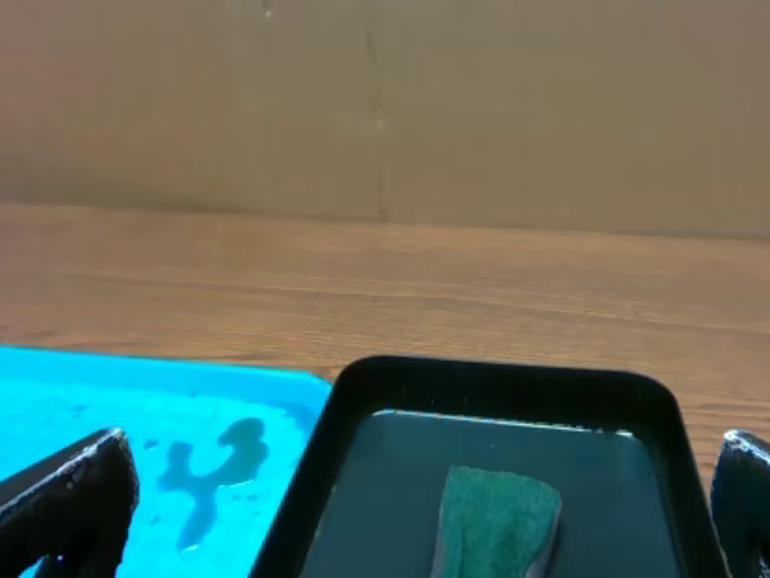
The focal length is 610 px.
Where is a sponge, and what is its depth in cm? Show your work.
Location: (497, 515)
Endpoints: (439, 520), (553, 538)
Apparent size = √((553 − 439)² + (538 − 520)²) = 115 px
Actual size ≈ 5.2 cm
Distance from the camera = focal length × actual size ÷ apparent size = 610 × 5.2 ÷ 115 = 27.6 cm
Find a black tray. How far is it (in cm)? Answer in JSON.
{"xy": [571, 428], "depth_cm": 35.3}
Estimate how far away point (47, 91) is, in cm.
67.8
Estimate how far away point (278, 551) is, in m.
0.263
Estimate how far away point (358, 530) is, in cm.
29.7
